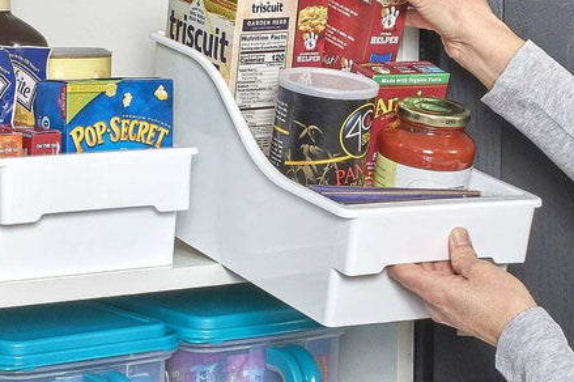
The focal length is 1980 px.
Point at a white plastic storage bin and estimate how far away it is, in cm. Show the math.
Position in the image: (314, 224)
Endpoints: (175, 140), (521, 260)
Span in the image = sqrt((521 - 175)^2 + (260 - 140)^2) = 366 px
True span: about 32.1 cm
Depth = focal length * true span / span in the image = 1980 * 32.1 / 366 = 173.7 cm
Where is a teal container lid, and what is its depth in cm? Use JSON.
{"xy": [39, 335], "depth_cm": 179.1}
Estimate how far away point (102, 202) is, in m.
1.706
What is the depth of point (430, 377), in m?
1.917
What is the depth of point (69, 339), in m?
1.785
